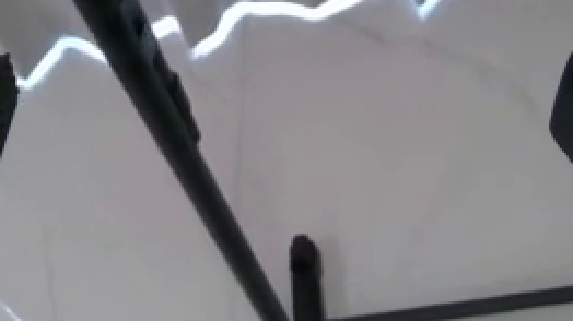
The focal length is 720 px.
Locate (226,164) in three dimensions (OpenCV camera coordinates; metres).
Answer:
(-0.094, 0.005, 1.100)

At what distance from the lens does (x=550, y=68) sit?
41.21 inches

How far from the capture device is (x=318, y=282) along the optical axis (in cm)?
92.2

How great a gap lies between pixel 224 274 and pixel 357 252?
0.593 feet

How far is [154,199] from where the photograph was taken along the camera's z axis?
108.6cm

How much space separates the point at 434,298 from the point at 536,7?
53.0 cm

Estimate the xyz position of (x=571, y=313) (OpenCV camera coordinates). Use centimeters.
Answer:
(31.7, 16.9, 84.3)

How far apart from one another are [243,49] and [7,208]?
483 millimetres

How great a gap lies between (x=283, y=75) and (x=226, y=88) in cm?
9.9

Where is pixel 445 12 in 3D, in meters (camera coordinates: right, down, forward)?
(0.261, -0.249, 1.191)

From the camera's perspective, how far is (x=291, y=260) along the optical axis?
0.94 m

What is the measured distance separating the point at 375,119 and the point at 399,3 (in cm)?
26.0

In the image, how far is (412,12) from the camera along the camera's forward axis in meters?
1.21

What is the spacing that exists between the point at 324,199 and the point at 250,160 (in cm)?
14.4

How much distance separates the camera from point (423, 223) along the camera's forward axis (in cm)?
96.4

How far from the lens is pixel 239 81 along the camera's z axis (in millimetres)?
1210

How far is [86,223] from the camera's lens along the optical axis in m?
1.09

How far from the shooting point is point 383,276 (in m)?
0.93
